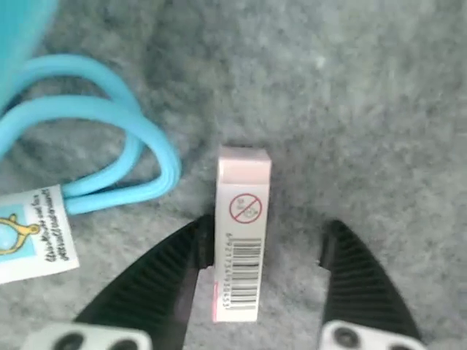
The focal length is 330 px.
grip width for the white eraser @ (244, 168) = 16 mm
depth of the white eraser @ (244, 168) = 98 mm
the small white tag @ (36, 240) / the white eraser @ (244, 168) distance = 73 mm
